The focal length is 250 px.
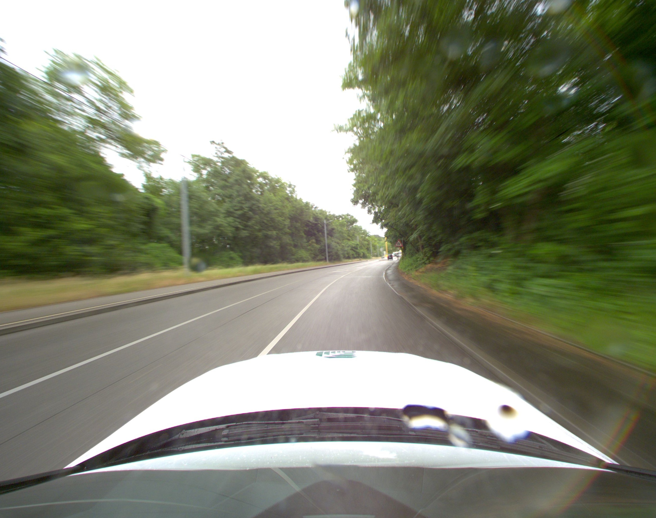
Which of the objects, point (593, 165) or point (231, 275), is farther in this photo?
point (231, 275)

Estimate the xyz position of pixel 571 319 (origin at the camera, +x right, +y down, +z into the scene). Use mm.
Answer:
(3771, 971, 3878)

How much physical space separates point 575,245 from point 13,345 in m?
11.1

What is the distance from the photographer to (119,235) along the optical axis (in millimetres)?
15256

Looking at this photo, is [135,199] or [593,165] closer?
[593,165]

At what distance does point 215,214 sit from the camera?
1030 inches

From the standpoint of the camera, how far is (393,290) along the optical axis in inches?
458

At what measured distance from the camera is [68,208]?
1187cm

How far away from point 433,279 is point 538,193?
500 cm

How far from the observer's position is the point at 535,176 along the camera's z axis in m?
4.87

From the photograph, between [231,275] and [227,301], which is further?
[231,275]

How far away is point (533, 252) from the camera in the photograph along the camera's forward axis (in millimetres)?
5153

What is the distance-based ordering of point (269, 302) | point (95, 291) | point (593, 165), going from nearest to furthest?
1. point (593, 165)
2. point (269, 302)
3. point (95, 291)

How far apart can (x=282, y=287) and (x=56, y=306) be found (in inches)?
323

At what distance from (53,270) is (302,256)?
32.4 meters

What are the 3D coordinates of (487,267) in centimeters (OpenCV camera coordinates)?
(432, 29, 685)

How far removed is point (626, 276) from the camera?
162 inches

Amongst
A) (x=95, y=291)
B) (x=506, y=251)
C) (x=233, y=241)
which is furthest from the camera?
(x=233, y=241)

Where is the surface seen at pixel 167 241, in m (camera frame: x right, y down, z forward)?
(-15.65, -1.53, 23.20)

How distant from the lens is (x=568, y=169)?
481cm

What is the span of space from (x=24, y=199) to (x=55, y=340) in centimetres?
1006

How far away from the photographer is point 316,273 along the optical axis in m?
23.2

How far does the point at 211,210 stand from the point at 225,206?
118 inches
